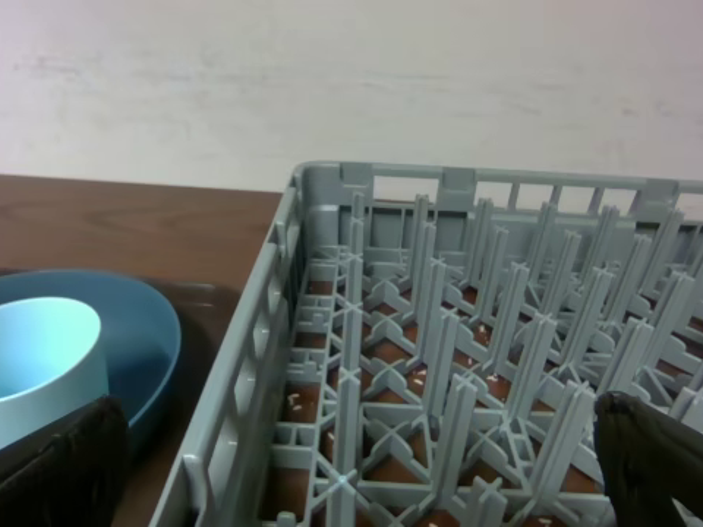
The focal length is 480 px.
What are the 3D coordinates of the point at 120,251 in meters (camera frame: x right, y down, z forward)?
(-0.234, -0.013, 0.480)

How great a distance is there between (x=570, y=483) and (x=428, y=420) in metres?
0.086

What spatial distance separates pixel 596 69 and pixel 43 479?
23.47 inches

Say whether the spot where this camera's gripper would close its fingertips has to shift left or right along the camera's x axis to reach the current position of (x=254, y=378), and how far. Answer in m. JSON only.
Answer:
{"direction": "left", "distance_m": 0.049}

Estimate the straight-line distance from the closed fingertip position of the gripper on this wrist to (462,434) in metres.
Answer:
0.160

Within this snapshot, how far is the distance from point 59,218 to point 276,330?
0.384m

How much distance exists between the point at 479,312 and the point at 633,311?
13.8 centimetres

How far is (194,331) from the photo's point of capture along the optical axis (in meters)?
0.377

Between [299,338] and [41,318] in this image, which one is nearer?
[41,318]

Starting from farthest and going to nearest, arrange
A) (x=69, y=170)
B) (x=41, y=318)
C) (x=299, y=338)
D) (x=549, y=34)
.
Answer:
(x=69, y=170) > (x=549, y=34) > (x=299, y=338) > (x=41, y=318)

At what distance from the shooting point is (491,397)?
31.3 cm

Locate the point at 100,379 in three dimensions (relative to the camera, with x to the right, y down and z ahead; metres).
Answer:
(-0.127, 0.059, 0.239)

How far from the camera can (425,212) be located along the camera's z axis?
431 mm

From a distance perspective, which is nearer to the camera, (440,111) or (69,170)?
(440,111)

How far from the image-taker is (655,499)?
0.262ft

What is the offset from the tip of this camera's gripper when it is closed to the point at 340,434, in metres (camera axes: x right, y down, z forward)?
(-0.005, 0.053, 0.150)

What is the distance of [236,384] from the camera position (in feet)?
0.743

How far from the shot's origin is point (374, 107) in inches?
21.84

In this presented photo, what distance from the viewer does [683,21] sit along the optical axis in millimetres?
486

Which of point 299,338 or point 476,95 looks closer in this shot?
point 299,338

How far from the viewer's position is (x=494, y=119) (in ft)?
1.802

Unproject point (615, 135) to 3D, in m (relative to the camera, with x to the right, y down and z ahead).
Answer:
(0.306, -0.148, 0.545)

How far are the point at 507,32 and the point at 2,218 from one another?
594 millimetres

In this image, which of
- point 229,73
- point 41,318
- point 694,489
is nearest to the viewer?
point 694,489

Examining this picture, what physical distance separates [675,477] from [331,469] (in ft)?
0.677

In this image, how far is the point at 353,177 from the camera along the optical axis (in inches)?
16.90

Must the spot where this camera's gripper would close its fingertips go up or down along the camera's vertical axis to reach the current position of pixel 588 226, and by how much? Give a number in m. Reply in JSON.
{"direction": "up", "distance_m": 0.068}
